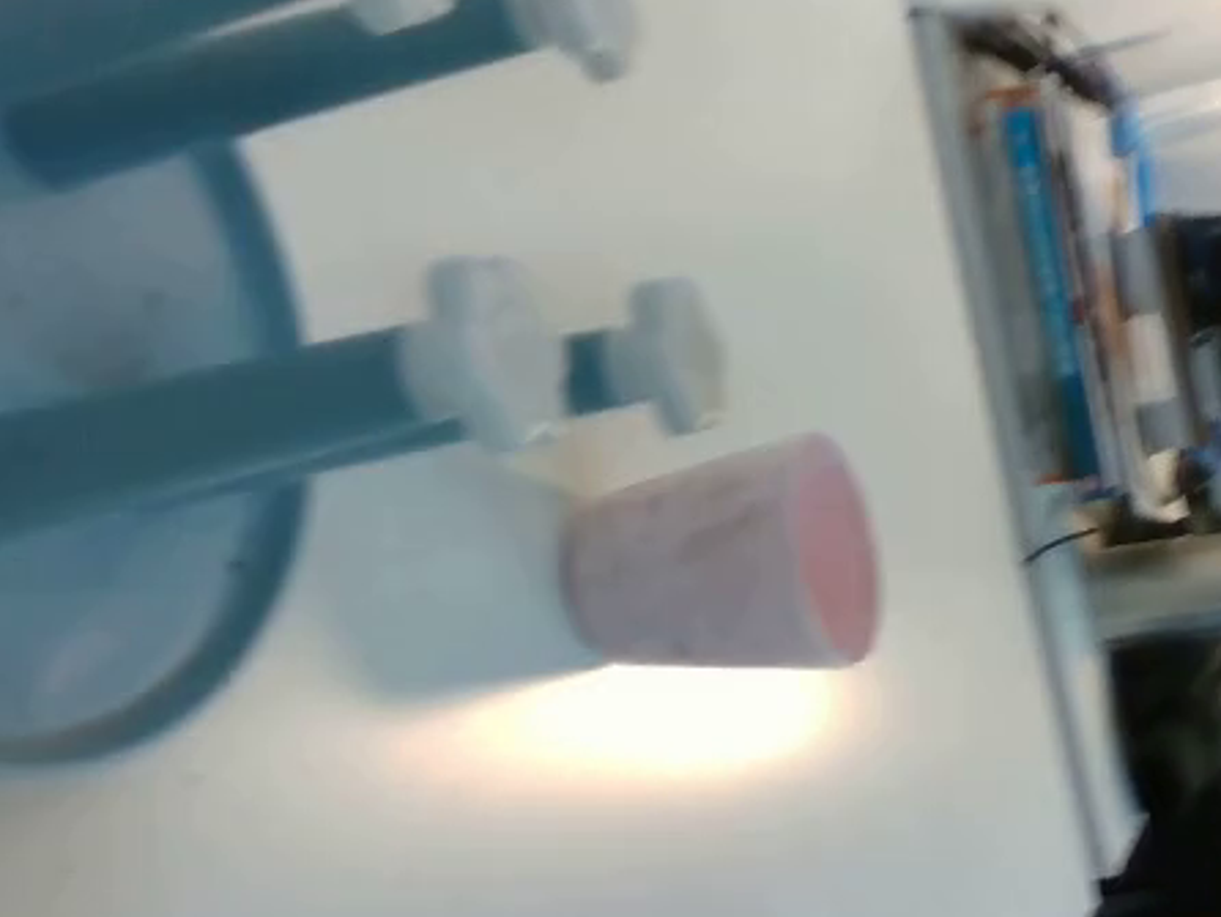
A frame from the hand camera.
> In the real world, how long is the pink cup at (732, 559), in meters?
0.106 m
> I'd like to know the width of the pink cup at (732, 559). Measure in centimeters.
6.6 cm
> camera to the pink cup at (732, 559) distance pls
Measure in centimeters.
51.4 cm
